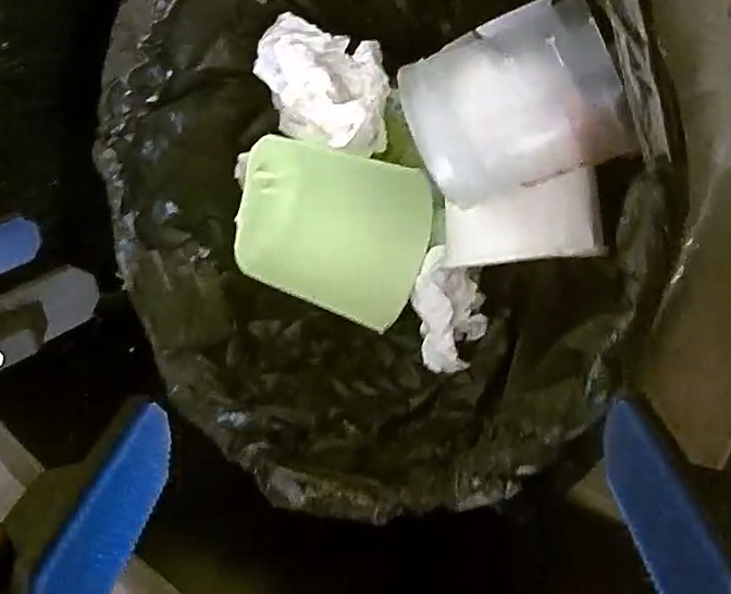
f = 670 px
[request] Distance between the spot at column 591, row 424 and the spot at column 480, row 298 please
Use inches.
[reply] 4.8
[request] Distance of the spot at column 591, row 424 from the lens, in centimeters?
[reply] 18.8
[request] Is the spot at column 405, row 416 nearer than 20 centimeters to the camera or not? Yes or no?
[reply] No
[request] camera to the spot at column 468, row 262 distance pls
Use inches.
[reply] 10.1
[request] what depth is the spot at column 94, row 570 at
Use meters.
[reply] 0.084
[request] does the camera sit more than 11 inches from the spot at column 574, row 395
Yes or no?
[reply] No
